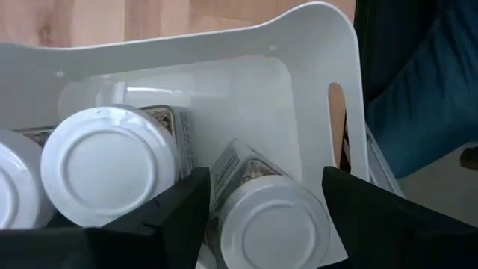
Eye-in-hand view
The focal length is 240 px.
[request] How far are the tips of the gripper jaws from the white-lidded spice jar @ x=267, y=232?
[A] 2.6 cm
[B] 6.9 cm
[C] 4.2 cm
[reply] [A] 2.6 cm
